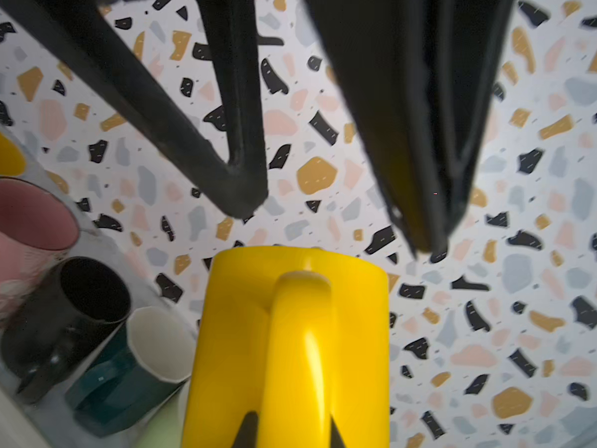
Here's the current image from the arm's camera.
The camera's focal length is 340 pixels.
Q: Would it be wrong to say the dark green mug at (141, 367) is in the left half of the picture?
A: no
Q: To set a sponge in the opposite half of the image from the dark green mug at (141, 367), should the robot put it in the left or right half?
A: right
